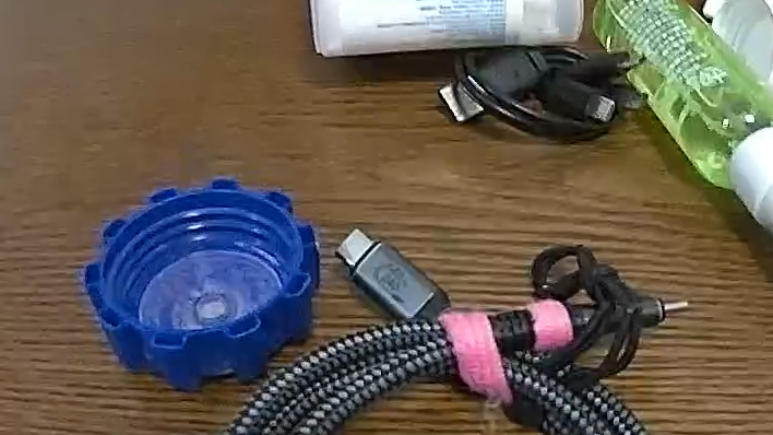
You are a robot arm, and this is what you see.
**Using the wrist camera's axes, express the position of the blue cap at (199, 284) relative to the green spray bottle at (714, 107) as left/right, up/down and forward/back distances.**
left 132 mm, then down 48 mm, then back 37 mm

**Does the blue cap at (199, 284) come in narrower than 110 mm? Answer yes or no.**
yes

